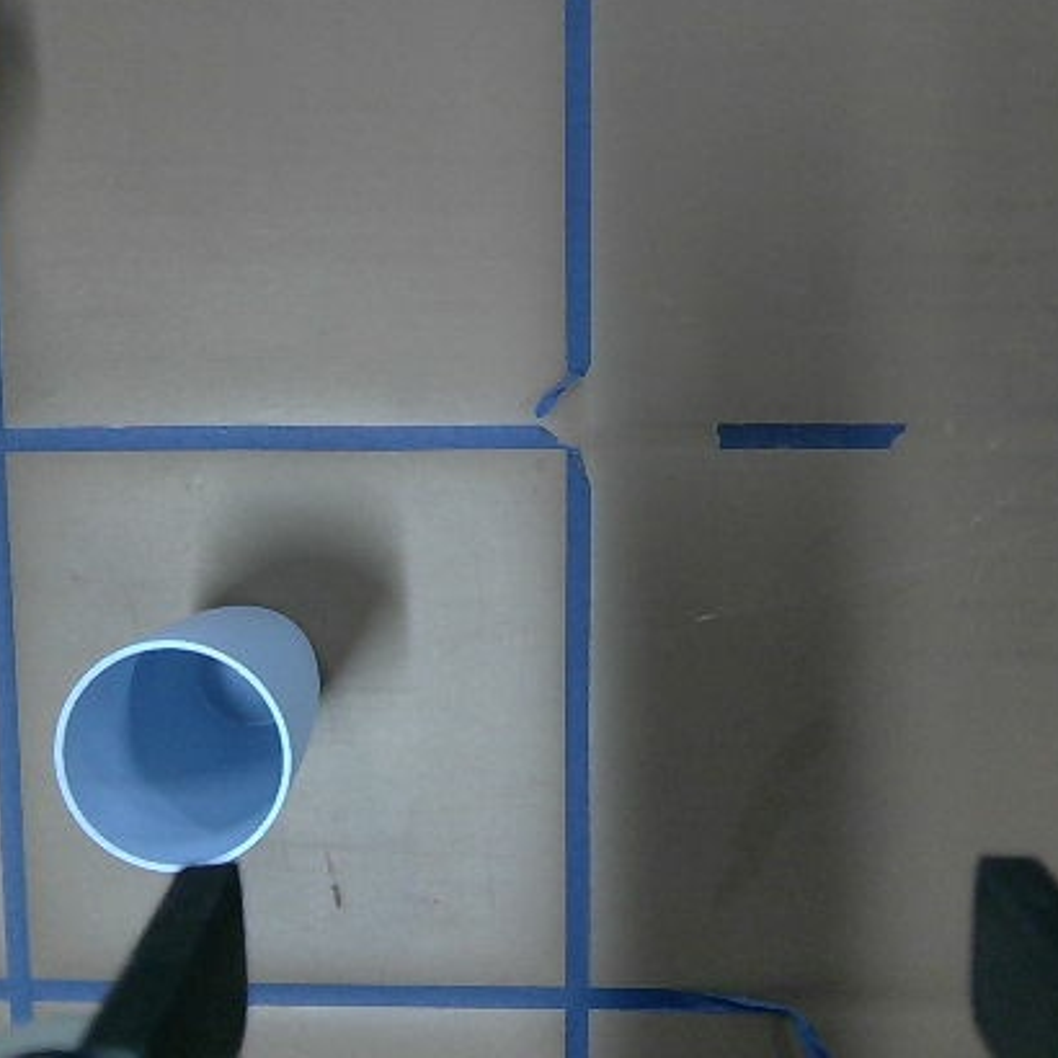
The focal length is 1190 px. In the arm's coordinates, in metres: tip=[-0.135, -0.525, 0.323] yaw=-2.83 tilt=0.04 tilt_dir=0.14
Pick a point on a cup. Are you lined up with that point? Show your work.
Cup: pixel (181, 741)
Where the gripper would land: (585, 505)
Error right in the image ≈ -0.158 m
Error up in the image ≈ -0.088 m
Image right, in the arm's axes = (cos(yaw), sin(yaw)) = (cos(-2.83), sin(-2.83)) = (-0.952, -0.307)
Image up, in the arm's axes = (-sin(yaw), cos(yaw)) = (0.307, -0.952)
Move = error right · image right + error up · image up = -0.158 · (-0.952, -0.307) + (-0.088) · (0.307, -0.952) = (0.123, 0.132) m
New position = tip + move = (-0.135, -0.525) + (0.123, 0.132) = (-0.012, -0.393) m
Length of the move = √(0.123² + 0.132²) = 0.180 m
Lined up (within 0.02 m)? 0.180 ≥ 0.02, so no
